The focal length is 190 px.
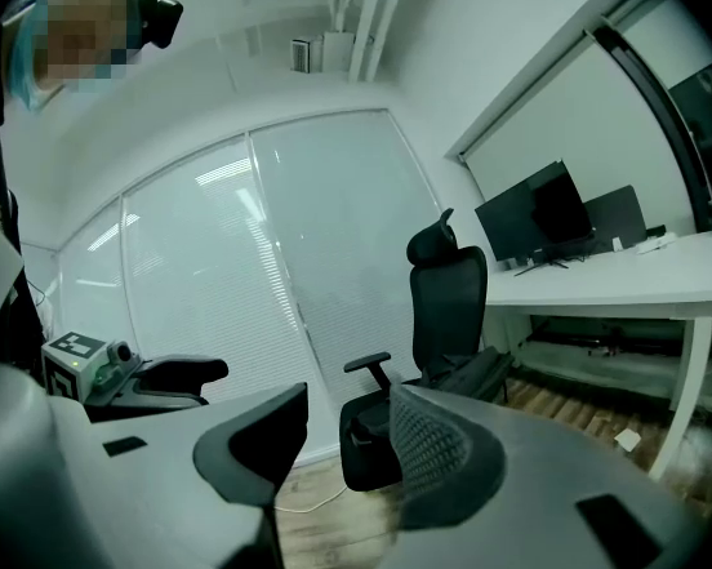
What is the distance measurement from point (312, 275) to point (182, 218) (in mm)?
1038

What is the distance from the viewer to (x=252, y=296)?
1096mm

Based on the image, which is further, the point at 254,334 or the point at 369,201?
the point at 369,201

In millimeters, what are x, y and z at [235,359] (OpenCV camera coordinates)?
(-742, 466, 1035)

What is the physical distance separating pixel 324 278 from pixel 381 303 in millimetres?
398

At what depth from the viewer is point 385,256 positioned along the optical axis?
128.7 centimetres

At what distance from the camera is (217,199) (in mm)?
1100

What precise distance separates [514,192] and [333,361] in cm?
145.2

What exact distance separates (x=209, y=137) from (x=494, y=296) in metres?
2.23

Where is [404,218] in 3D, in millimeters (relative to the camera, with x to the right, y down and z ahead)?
(348, -469, 1346)

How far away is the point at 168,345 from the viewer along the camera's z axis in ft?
3.09

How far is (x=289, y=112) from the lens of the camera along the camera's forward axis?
4.147 feet

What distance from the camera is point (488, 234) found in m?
1.16

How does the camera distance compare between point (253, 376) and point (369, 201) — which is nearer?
point (253, 376)

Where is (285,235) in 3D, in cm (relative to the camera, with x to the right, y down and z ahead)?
(-44.4, -31.4, 117.3)

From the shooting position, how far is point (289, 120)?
1.25 m

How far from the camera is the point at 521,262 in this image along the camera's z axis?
1.15 metres

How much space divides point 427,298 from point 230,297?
44.02 inches

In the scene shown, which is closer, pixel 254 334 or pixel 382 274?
pixel 254 334

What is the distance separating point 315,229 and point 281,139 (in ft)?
2.64

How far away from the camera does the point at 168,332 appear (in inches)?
37.44
